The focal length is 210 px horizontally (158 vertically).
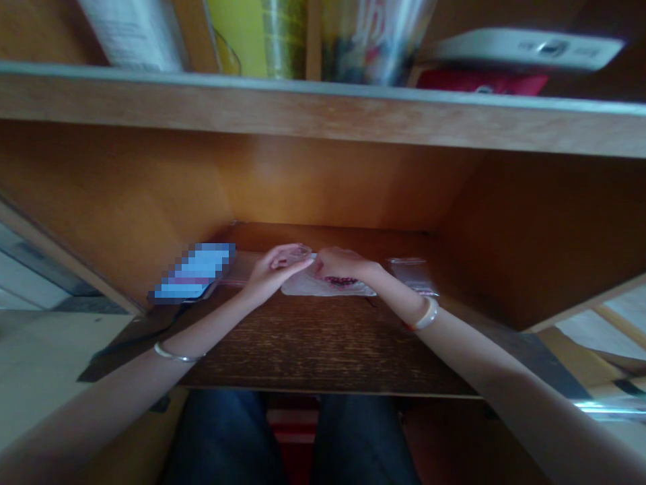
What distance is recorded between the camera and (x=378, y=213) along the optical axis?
557 millimetres

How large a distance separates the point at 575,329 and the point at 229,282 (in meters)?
0.666

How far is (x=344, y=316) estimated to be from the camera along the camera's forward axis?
0.338m

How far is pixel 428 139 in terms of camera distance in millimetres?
121

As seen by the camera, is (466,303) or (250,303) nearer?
(250,303)

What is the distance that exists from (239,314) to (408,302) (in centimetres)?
22.7

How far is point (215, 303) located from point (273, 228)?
1.063 ft

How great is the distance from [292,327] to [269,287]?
0.299 ft

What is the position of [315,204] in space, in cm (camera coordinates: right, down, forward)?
(-1.8, -12.5, 53.6)

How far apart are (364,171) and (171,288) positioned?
0.465 metres

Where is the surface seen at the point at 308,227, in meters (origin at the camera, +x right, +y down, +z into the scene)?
(-0.040, -0.057, 0.605)

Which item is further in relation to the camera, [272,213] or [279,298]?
[272,213]

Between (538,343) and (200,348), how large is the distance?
1.527ft

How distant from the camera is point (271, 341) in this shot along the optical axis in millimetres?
296

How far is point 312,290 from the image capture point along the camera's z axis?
377 mm

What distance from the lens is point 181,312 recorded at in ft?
1.027

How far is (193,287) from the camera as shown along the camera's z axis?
1.087ft

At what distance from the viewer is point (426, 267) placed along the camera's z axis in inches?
16.70

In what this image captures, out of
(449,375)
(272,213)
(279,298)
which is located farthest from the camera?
(272,213)

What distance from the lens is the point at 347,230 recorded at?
23.93 inches

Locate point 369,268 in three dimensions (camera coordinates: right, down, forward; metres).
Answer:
(0.067, 0.050, 0.306)

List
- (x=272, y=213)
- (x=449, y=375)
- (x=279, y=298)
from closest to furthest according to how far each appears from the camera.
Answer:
(x=449, y=375) < (x=279, y=298) < (x=272, y=213)
